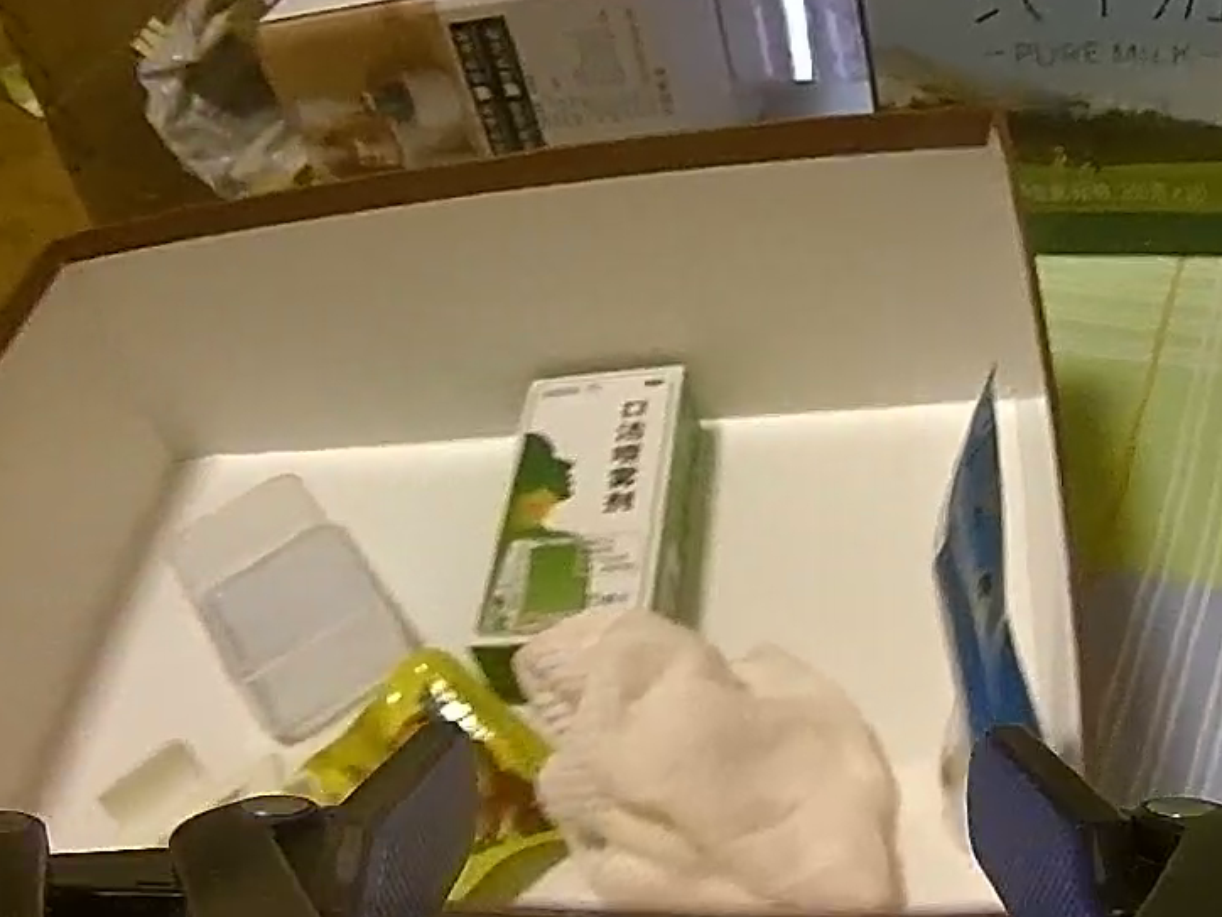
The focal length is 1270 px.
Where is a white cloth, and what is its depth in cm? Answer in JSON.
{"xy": [702, 775], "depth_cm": 29.8}
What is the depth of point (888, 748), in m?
0.346
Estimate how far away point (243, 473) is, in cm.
48.3
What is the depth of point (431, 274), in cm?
41.7
